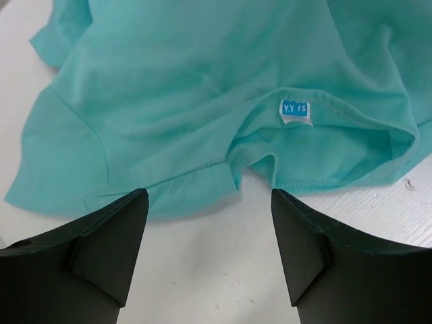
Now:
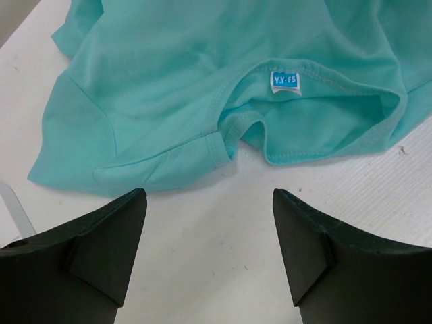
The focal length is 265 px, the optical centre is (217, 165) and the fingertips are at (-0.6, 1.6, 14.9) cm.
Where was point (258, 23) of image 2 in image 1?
[266, 44]
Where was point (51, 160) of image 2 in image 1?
[33, 181]
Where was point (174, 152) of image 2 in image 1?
[177, 181]
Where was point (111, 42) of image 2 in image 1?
[103, 57]
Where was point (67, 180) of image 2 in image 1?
[53, 205]
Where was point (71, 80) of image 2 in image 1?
[57, 95]
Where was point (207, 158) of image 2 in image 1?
[213, 189]
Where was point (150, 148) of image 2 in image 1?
[150, 175]
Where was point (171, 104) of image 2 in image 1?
[170, 126]
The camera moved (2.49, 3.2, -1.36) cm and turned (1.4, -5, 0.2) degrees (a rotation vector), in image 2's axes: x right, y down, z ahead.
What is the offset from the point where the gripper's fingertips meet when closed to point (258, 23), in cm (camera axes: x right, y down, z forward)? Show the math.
Match in image 1: (266, 44)
Lens distortion: small
Without the rotation = (266, 44) rotated by (-1.4, 5, -0.2) degrees = (289, 49)
Shift in x = 289 − 258 = 31 px
Pixels from centre = 289 − 217 = 72 px
Depth = (focal length × move right − pixels from centre × move ahead) ÷ shift = (265 × 2.49 − 72 × (-1.36)) ÷ 31 = (659.85 − (-97.92)) ÷ 31 = 757.77 ÷ 31 = 24.4 cm
Right of the camera ≈ 3.8 cm
Down from the camera ≈ -13.2 cm
Offset = (right, down, depth) − fingertips = (3.8, -13.2, 24.4) − (-0.6, 1.6, 14.9) = (4.4, -14.8, 9.5) cm
Between the fingers? no
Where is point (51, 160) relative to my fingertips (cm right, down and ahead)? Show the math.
Match in image 1: (33, 181)
Lens distortion: small
Without the rotation = (33, 181) rotated by (-1.4, 5, -0.2) degrees = (65, 187)
Shift in y = 187 − 160 = 27 px
Pixels from centre = 187 − 165 = 22 px
Depth = (focal length × move down − pixels from centre × move ahead) ÷ shift = (265 × 3.2 − 22 × (-1.36)) ÷ 27 = (848 − (-29.92)) ÷ 27 = 877.92 ÷ 27 = 32.5 cm
Right of the camera ≈ -20.7 cm
Down from the camera ≈ -0.7 cm
Offset = (right, down, depth) − fingertips = (-20.7, -0.7, 32.5) − (-0.6, 1.6, 14.9) = (-20.1, -2.3, 17.6) cm
Between the fingers? no
